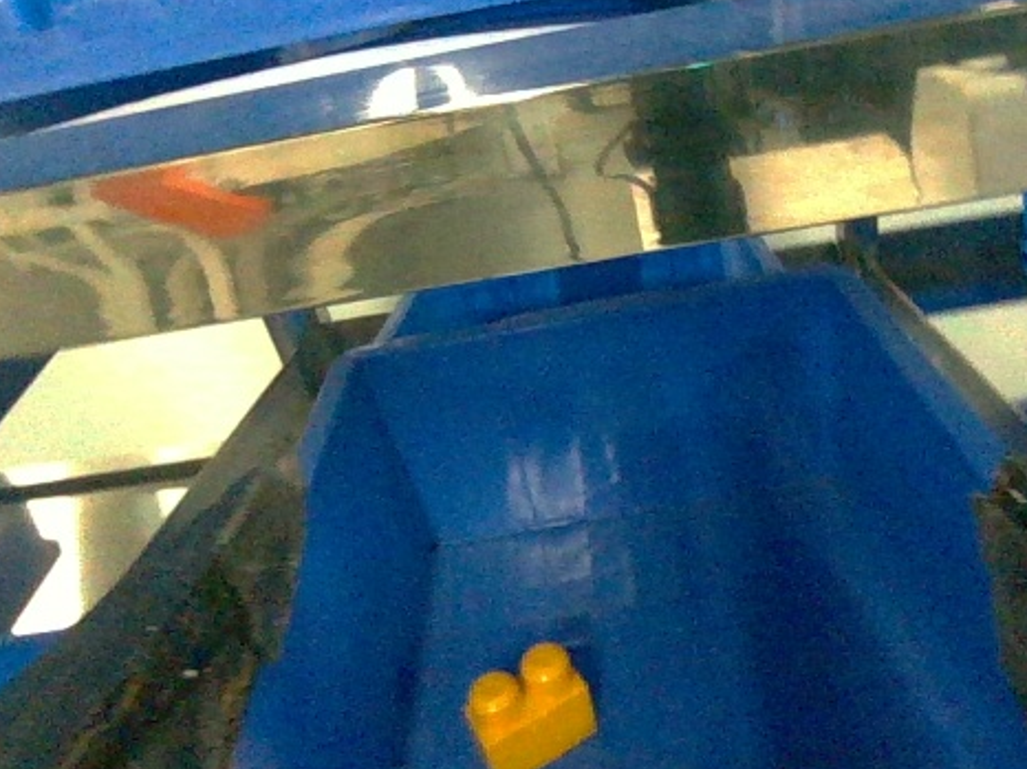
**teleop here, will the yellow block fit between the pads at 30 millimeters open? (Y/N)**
N.

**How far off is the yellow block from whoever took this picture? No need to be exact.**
Approx. 471 millimeters.

